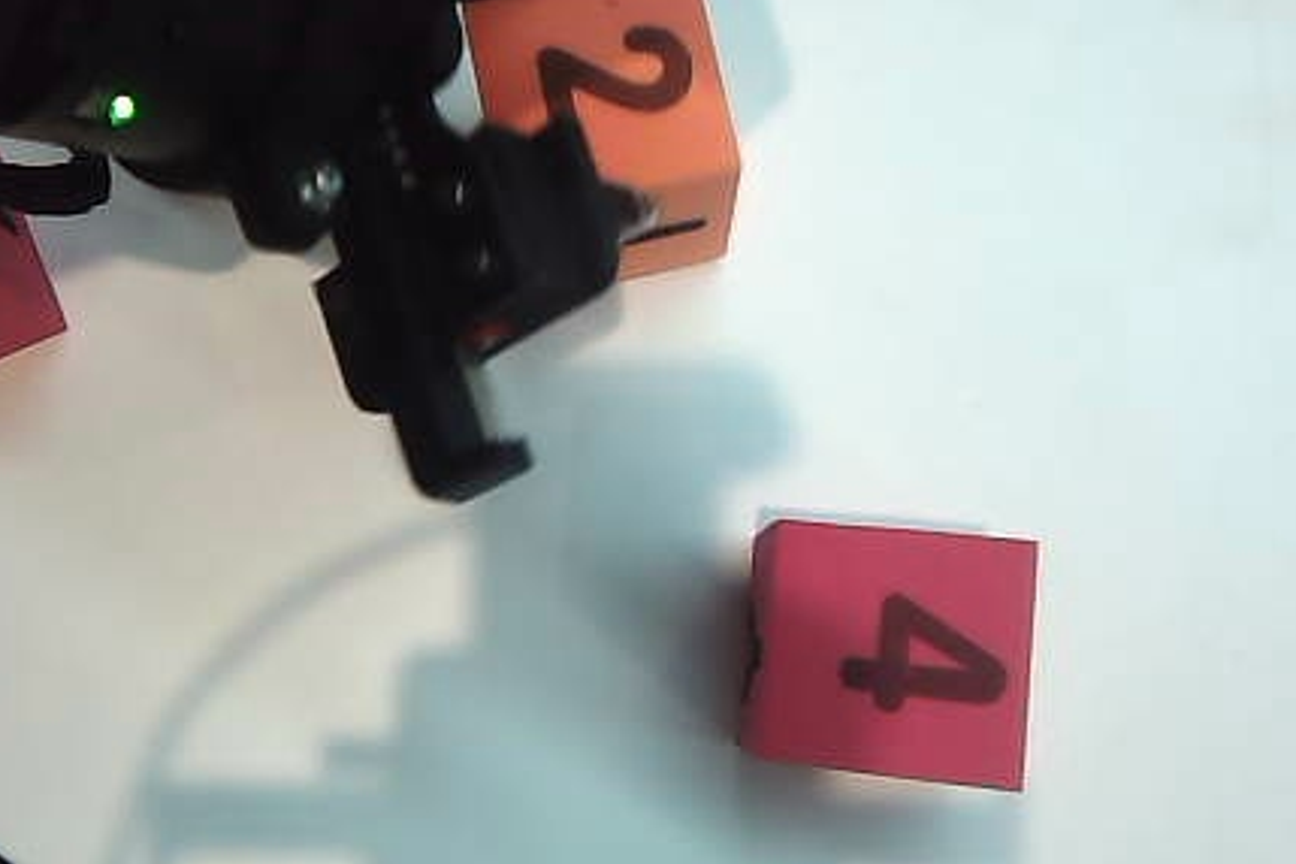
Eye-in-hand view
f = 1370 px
**How wide is the red block at pixel (895, 632), for grasping purposes? No need to be exact. Write numbers in words.**
five centimetres

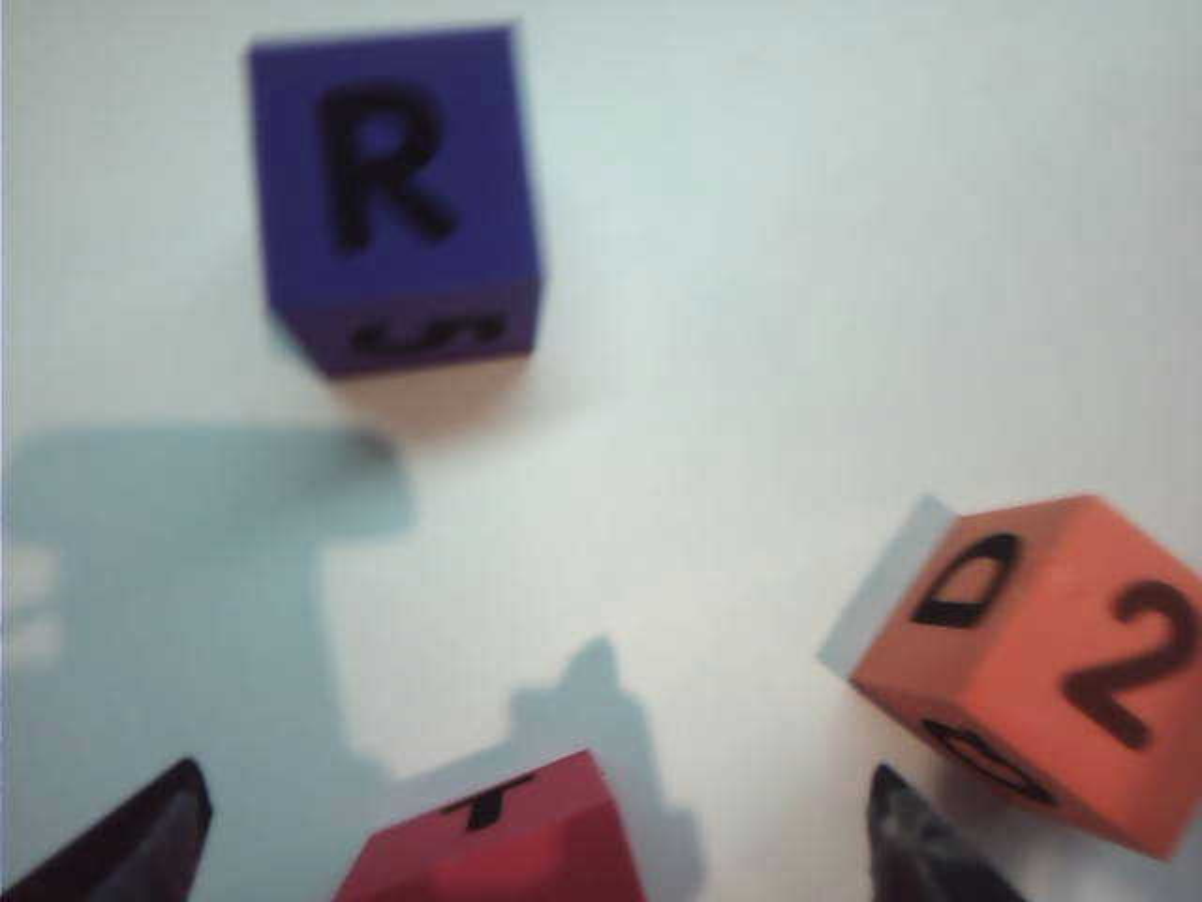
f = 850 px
**How wide is the purple block at pixel (395, 188), for grasping purposes? No need to be exact. Write numbers in words.**
five centimetres

